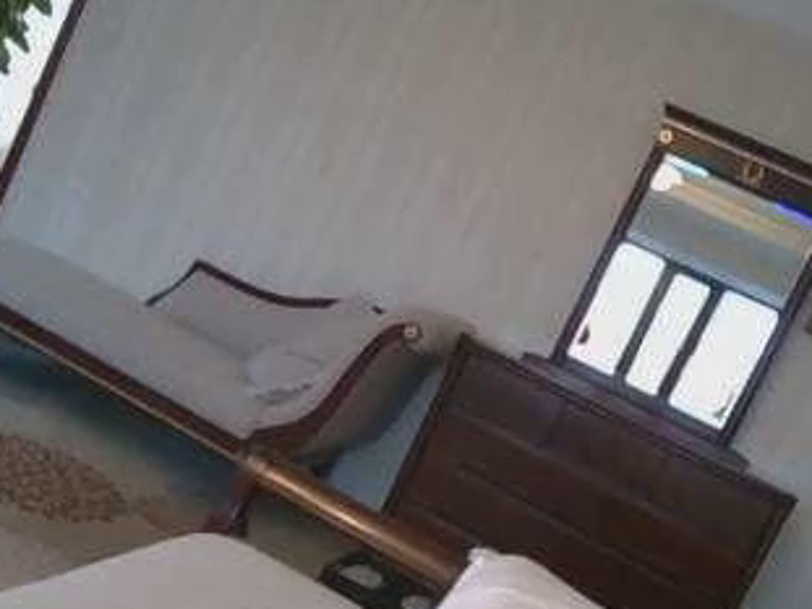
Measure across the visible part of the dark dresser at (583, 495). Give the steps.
True span ≈ 112.2 cm
Edge pixels: (430, 419), (750, 579)
Apparent span = sqrt((750 - 430)^2 + (579 - 419)^2) = 358 px
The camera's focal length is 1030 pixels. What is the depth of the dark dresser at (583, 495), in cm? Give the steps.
Depth = focal length * true span / apparent span = 1030 * 112.2 / 358 = 322.8 cm
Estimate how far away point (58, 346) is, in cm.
336.7
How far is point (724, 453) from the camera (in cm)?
348.1
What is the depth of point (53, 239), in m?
4.183
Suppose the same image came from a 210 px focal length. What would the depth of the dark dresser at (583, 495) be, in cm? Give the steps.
Depth = focal length * true span / apparent span = 210 * 112.2 / 358 = 65.8 cm
